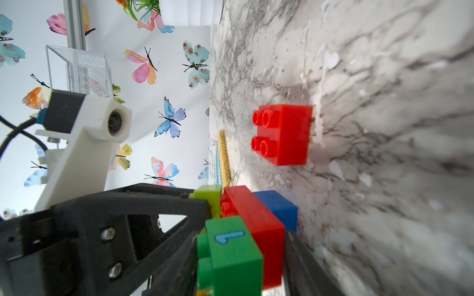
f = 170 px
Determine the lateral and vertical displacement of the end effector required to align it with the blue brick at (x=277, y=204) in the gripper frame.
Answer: right by 2.5 centimeters, then up by 0.9 centimeters
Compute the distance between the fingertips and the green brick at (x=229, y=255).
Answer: about 3.5 centimeters
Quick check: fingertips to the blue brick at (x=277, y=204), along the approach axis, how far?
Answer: about 1.9 centimeters
